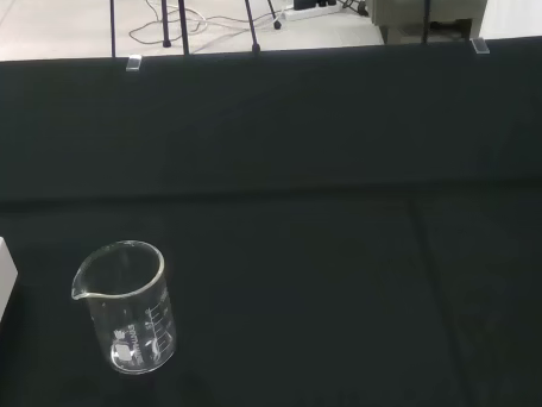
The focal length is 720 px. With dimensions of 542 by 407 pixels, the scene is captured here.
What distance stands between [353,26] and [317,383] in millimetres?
2318

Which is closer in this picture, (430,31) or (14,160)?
(14,160)

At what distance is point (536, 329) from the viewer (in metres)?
0.644

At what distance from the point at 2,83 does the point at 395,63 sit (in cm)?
53.7

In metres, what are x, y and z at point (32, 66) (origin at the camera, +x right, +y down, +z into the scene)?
(-0.334, -0.193, 1.044)

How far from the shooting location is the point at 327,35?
271.6 cm

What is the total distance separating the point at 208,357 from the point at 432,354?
195 millimetres

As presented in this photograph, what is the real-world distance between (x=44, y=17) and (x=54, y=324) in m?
2.446

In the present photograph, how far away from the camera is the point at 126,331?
0.593 m

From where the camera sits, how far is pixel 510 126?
0.890m

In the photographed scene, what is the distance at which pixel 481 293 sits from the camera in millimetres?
680

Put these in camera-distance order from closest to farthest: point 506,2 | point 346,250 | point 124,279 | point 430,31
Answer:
point 124,279 → point 346,250 → point 506,2 → point 430,31

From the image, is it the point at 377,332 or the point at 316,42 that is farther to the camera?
the point at 316,42

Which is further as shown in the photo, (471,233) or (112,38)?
(112,38)

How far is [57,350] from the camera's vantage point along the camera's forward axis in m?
0.646

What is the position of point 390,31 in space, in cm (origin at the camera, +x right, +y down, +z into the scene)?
(40.8, -58.7, 248.7)

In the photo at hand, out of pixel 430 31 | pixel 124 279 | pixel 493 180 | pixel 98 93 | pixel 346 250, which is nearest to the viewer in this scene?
pixel 124 279

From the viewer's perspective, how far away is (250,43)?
2.679 metres

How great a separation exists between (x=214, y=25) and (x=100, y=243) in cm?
216.6

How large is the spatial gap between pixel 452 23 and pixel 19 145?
1968 millimetres

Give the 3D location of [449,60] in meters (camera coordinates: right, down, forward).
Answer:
(0.251, -0.202, 1.022)

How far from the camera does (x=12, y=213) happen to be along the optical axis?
0.792 meters

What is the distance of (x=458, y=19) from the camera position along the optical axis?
2.437 meters
